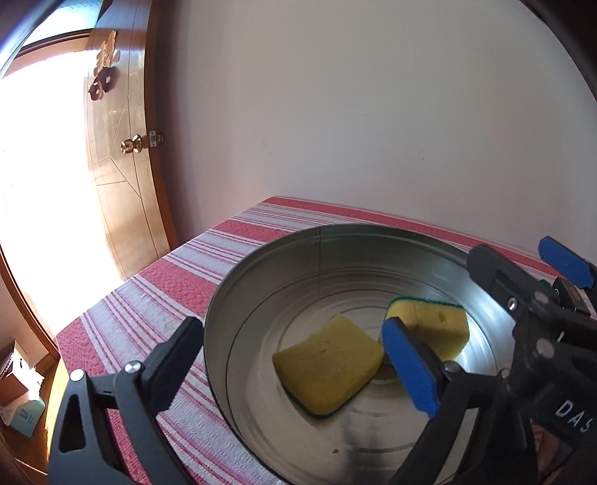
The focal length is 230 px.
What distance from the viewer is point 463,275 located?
0.195 meters

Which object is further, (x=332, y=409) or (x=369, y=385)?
(x=369, y=385)

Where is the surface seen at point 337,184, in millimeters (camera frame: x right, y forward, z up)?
(109, 510, 163)

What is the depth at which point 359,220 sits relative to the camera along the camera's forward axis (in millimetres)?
444

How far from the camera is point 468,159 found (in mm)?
334

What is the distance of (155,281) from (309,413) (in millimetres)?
258

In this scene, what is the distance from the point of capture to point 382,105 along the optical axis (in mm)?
372

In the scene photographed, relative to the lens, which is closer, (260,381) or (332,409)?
(332,409)

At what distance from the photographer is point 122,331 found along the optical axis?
192 mm

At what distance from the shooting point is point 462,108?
287 millimetres

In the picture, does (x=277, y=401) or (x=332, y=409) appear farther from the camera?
(x=277, y=401)

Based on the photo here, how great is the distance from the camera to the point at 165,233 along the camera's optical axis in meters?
0.723

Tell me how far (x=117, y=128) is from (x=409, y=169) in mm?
974

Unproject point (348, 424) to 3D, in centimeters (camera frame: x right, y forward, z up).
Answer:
(3.9, 12.1, -11.6)

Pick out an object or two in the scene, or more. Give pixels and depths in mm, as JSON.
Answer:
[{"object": "wooden door", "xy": [123, 168], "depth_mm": 661}, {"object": "round metal tub", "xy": [261, 261], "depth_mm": 213}]

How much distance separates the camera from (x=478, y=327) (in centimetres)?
16.8

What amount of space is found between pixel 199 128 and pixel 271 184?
1.057ft

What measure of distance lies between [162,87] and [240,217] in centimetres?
67.7
